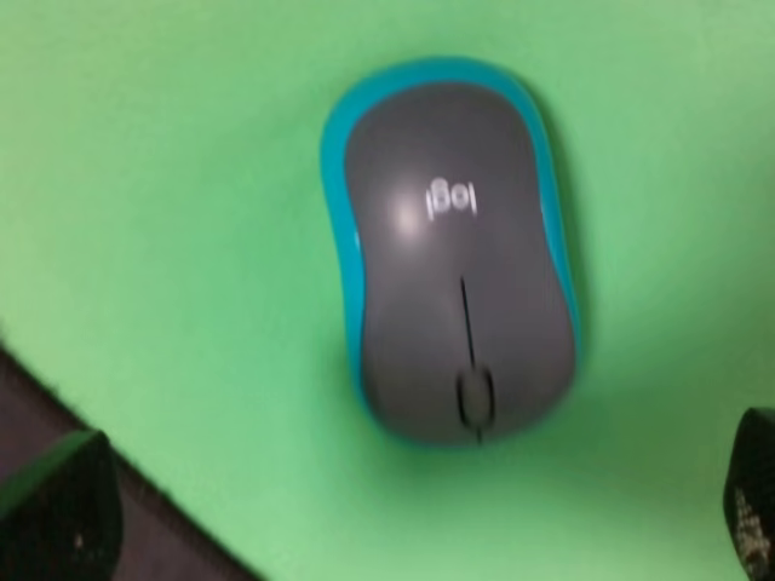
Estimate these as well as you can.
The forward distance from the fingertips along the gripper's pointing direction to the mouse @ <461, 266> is 5cm.
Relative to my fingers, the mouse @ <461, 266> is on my right.
